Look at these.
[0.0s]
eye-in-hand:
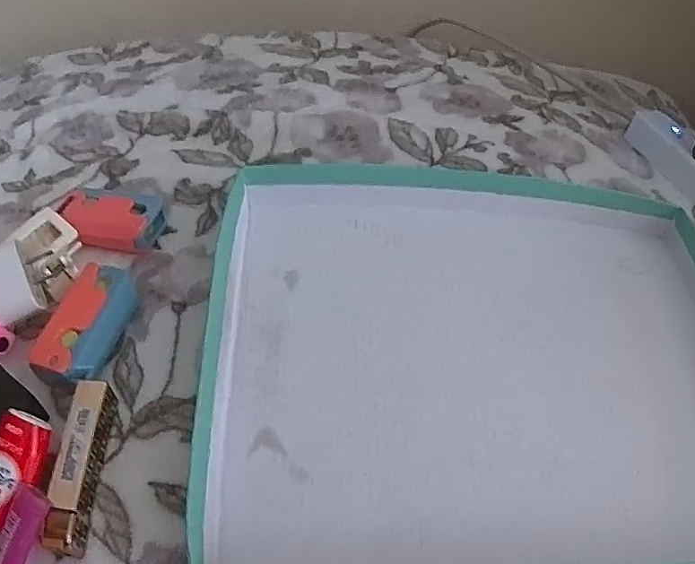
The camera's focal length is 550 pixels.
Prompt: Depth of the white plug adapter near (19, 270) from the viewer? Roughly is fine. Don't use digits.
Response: twenty-five centimetres

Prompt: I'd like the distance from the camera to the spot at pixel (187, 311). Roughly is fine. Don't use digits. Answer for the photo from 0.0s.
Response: twenty-eight centimetres

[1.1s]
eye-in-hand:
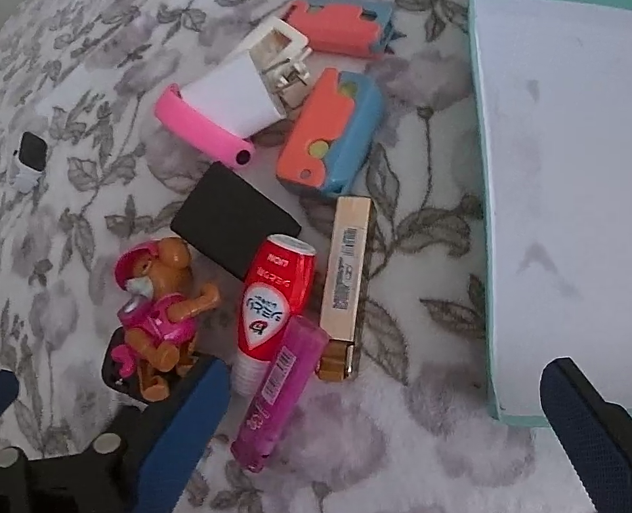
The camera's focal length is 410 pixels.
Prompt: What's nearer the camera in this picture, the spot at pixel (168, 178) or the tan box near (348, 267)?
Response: the tan box near (348, 267)

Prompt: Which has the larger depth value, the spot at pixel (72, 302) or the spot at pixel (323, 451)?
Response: the spot at pixel (72, 302)

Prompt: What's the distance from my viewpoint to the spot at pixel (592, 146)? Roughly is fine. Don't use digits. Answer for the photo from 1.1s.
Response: sixteen centimetres

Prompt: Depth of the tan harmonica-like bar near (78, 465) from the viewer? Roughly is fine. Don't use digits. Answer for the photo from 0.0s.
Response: twenty centimetres

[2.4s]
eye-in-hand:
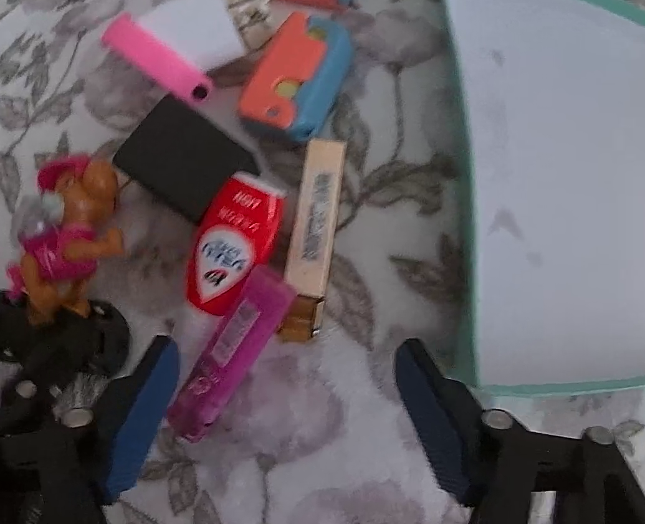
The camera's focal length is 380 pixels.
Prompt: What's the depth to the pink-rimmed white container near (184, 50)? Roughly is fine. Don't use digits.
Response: fourteen centimetres

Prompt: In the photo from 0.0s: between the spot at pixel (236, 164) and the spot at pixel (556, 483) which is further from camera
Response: the spot at pixel (236, 164)

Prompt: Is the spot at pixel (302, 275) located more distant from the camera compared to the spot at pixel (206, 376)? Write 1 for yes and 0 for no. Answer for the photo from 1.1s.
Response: 1

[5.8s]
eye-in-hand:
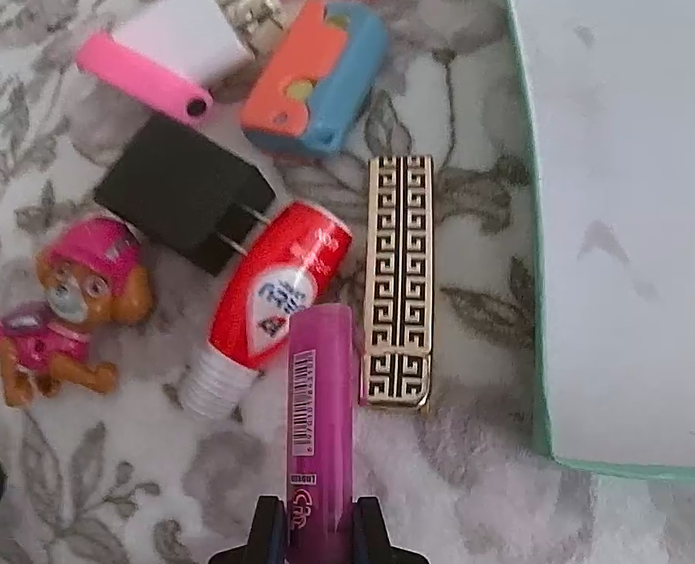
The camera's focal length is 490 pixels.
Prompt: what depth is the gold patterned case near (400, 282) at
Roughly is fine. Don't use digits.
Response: fourteen centimetres

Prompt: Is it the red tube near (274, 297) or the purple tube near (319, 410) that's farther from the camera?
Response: the red tube

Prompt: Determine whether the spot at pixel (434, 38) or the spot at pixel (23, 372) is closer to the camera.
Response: the spot at pixel (23, 372)

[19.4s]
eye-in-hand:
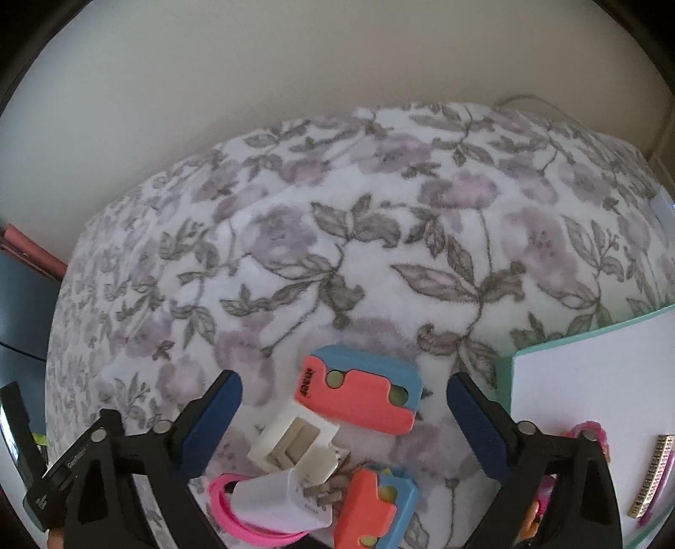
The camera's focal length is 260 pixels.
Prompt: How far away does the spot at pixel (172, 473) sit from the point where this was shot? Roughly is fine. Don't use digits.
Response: five centimetres

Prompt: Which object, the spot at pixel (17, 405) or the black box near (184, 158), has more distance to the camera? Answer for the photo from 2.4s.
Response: the black box near (184, 158)

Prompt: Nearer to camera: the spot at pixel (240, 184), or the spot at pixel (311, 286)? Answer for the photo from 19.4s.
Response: the spot at pixel (311, 286)

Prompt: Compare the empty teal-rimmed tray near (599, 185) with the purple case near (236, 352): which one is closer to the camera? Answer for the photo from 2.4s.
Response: the purple case

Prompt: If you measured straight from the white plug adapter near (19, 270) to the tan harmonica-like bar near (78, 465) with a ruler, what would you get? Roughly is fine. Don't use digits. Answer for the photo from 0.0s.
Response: eleven centimetres

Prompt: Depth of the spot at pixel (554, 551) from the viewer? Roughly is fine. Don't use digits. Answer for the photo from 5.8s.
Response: twelve centimetres

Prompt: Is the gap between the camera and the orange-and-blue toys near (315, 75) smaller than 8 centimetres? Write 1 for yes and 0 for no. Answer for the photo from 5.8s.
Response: 0

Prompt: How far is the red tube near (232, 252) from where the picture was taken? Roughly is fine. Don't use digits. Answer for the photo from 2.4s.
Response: thirteen centimetres

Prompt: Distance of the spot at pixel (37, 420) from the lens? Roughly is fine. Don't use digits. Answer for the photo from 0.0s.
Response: twenty-one centimetres

